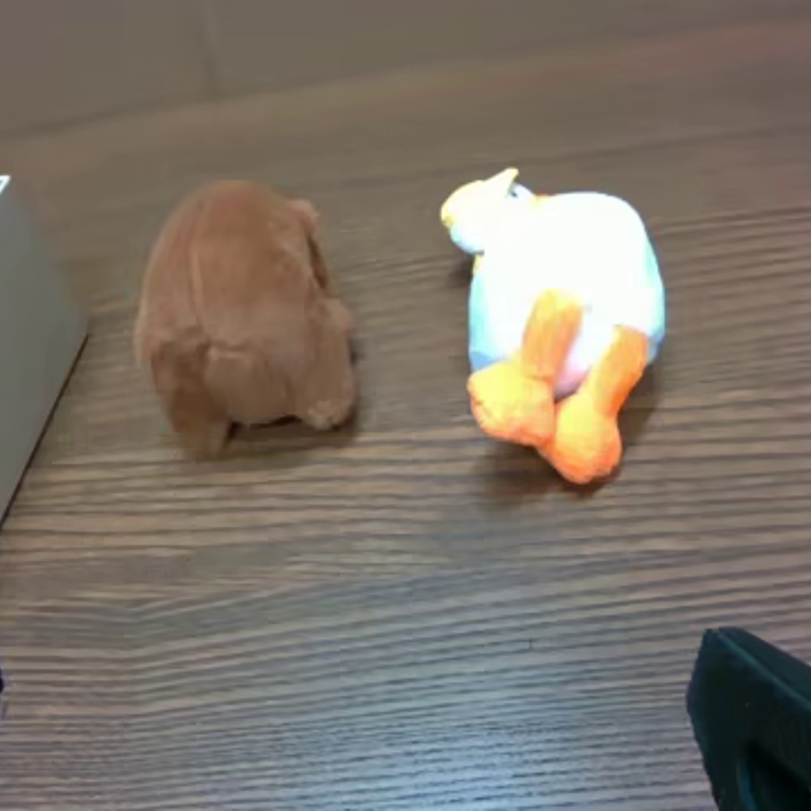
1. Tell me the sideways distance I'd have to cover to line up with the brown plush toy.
left 35 mm
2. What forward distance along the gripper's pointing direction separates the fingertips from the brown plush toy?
184 mm
